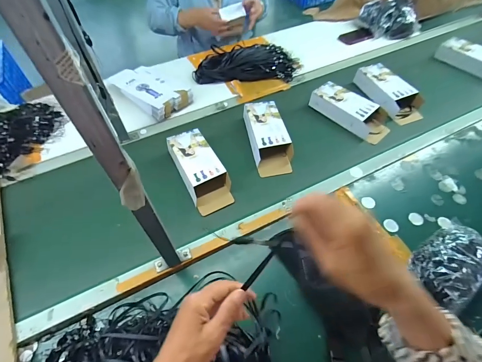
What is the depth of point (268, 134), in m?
0.809
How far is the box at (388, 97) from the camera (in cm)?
93.6
